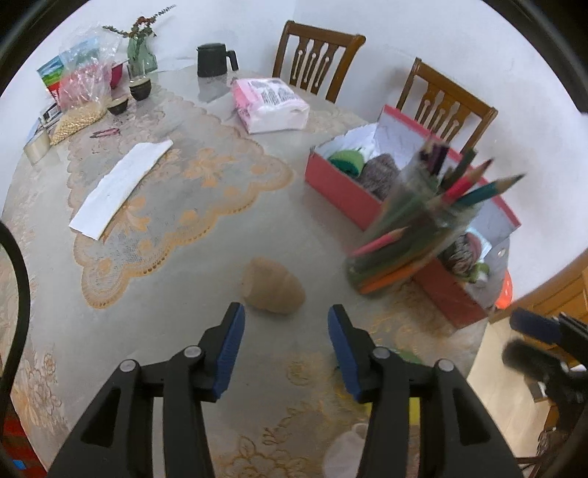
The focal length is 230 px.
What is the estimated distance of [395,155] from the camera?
313mm

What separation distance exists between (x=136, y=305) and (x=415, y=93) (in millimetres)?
1124

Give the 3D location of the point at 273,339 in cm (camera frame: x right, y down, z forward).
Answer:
(-0.9, 7.5, 18.2)

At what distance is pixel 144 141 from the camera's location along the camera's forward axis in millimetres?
304

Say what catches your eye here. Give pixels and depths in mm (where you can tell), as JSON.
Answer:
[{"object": "black jug", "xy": [213, 61]}, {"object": "glass-topped table", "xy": [191, 331]}, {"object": "pink tissue pack", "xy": [270, 105], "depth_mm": 297}, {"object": "red box", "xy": [346, 191], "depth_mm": 236}, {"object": "paper strip", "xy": [121, 188], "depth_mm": 241}]

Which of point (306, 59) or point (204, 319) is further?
point (306, 59)

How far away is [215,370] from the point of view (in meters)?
0.07

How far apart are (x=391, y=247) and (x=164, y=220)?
9.01 inches

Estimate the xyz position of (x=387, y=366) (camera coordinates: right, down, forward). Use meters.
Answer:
(0.037, 0.042, 0.067)

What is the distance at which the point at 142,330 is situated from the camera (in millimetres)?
168

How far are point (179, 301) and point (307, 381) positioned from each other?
13.3 cm

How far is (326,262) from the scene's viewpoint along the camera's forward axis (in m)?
0.23

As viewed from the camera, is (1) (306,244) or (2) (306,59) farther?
(2) (306,59)

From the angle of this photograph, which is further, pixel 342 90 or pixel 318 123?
pixel 342 90

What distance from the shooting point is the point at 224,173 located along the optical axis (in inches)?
10.79

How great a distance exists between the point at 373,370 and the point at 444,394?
30 mm

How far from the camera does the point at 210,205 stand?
24.5 cm

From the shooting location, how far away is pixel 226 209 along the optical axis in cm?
24.4
